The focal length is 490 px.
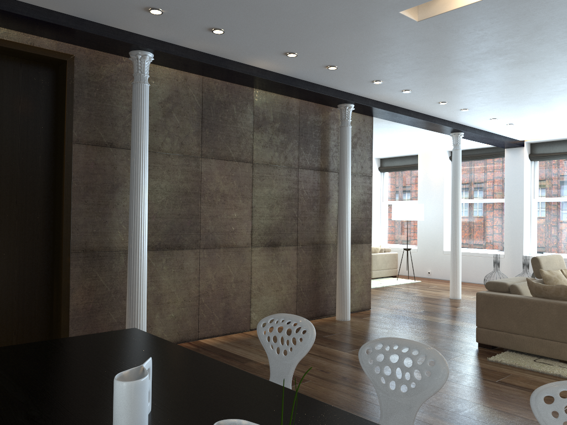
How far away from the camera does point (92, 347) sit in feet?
7.40

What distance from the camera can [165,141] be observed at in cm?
511

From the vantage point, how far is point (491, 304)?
5142 mm

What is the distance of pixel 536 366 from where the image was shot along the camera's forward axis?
4530mm

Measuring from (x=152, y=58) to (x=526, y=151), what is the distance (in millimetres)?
8263

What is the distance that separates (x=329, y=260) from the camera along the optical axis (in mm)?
6758

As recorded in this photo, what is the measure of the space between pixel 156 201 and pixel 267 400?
3.71 metres

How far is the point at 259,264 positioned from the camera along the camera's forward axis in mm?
5940

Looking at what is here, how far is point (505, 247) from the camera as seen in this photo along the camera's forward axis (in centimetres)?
1026

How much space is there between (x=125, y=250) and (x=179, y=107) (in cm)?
160

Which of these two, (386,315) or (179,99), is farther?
(386,315)

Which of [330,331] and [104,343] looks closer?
[104,343]

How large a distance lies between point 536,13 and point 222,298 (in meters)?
4.08

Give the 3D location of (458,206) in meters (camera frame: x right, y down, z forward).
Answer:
(3.04, -0.11, 8.52)

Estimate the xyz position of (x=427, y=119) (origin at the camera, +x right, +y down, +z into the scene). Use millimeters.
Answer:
(2227, -1446, 7612)

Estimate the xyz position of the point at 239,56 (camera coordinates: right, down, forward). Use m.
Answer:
(-0.45, -1.60, 5.01)

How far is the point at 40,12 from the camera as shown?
390 centimetres

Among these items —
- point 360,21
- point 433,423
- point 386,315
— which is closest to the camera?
point 433,423

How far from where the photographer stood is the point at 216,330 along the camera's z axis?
5.52 metres

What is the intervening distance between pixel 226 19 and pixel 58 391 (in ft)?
10.8

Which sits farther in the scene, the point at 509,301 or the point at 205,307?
the point at 205,307

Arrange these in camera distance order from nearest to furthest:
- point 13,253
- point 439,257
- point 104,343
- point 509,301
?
1. point 104,343
2. point 13,253
3. point 509,301
4. point 439,257

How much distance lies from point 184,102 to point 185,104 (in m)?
0.03
